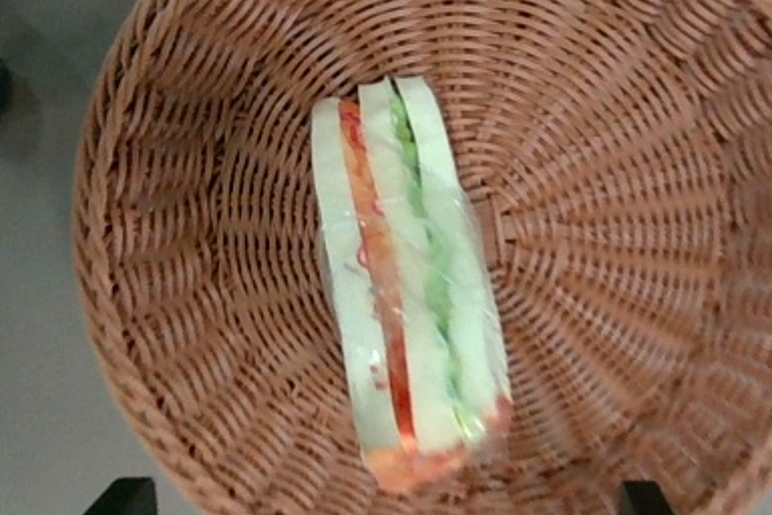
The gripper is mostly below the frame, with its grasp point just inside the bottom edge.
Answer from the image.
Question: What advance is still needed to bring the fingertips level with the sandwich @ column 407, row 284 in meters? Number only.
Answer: 0.085

